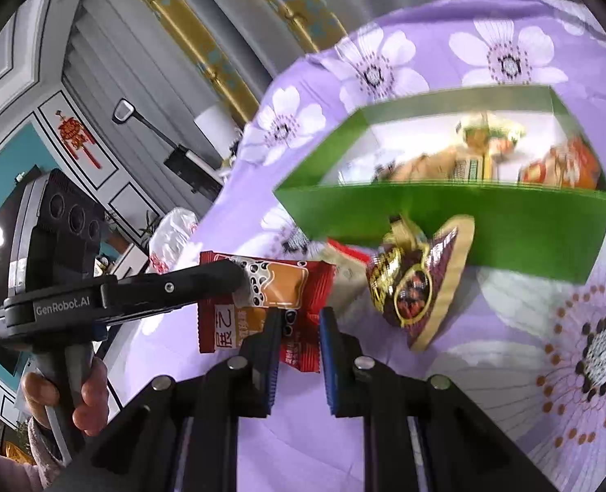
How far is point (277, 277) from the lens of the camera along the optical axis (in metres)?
0.125

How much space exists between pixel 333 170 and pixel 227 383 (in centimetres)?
26.3

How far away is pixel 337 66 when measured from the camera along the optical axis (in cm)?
42.8

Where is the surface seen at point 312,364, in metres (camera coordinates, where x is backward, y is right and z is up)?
(-0.126, 0.005, -0.064)

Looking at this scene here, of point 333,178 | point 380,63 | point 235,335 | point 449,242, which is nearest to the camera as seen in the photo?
point 449,242

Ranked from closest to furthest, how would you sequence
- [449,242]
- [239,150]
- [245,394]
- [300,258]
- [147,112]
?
[245,394] < [449,242] < [300,258] < [239,150] < [147,112]

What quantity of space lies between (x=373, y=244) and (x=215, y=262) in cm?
13.2

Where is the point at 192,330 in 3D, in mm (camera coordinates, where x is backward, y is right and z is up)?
(-267, -133, -101)

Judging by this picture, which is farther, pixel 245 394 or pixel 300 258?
pixel 300 258

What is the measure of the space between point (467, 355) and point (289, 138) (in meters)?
0.606

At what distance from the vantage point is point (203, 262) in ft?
0.446

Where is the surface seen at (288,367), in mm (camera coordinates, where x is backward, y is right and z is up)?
(-168, -10, -90)

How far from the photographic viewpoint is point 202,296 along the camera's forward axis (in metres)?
0.118

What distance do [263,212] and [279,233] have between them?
3.43 inches

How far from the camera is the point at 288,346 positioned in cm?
12.6

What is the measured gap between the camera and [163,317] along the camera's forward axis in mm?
330

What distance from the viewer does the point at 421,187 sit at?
0.413 feet

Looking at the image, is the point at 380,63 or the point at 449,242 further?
the point at 380,63

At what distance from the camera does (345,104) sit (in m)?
0.505

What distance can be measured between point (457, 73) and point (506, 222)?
42.5 centimetres

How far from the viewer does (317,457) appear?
107 mm

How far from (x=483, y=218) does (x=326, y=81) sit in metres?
0.522

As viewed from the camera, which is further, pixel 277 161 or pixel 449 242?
pixel 277 161
